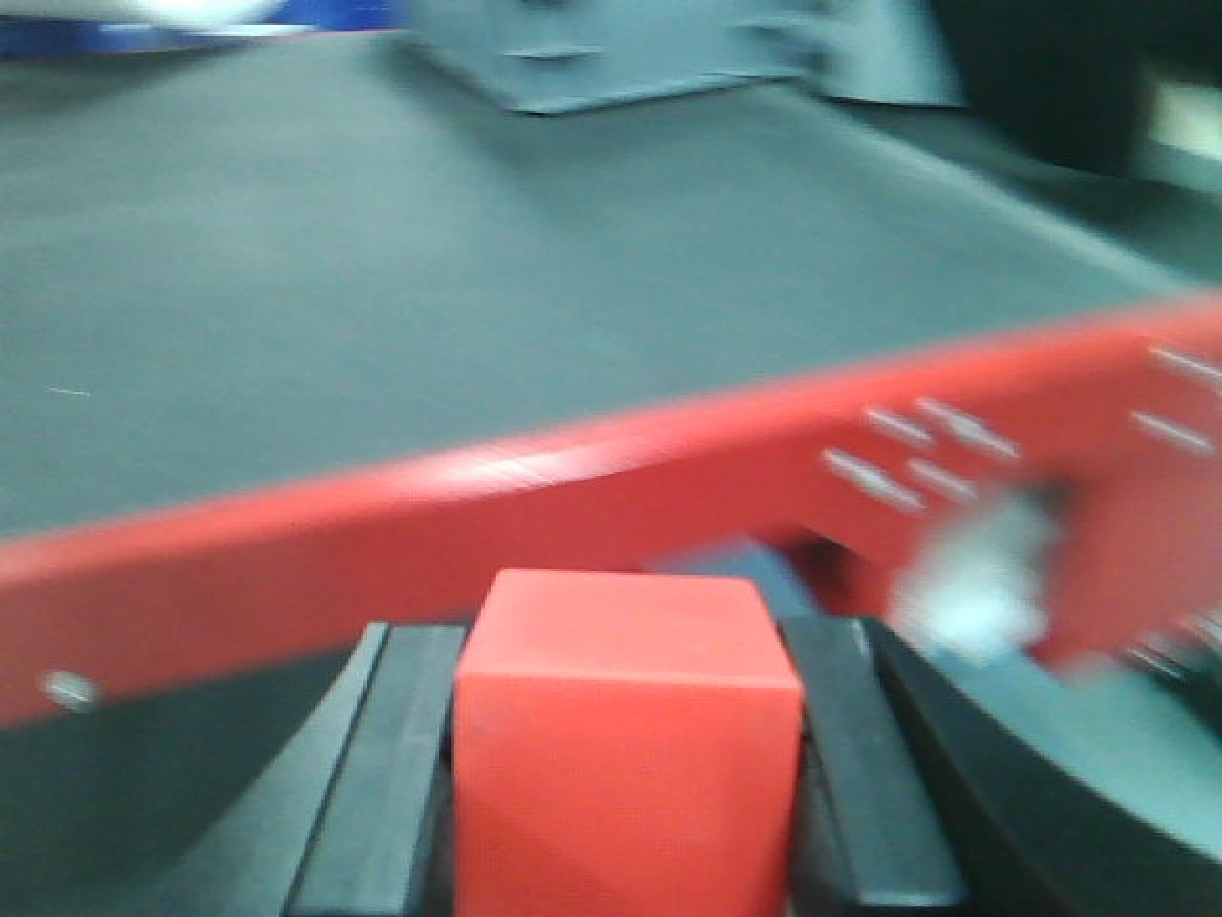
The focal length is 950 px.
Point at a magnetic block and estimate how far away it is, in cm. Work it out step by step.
Location: (631, 705)
Edges: (455, 744), (799, 744)
Apparent size = 799 - 455 = 344 px
Physical size ≈ 3.3 cm
Depth = focal length * physical size / apparent size = 950 * 3.3 / 344 = 9.1 cm
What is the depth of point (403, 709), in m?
0.092
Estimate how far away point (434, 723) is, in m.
0.090
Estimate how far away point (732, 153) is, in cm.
92.6
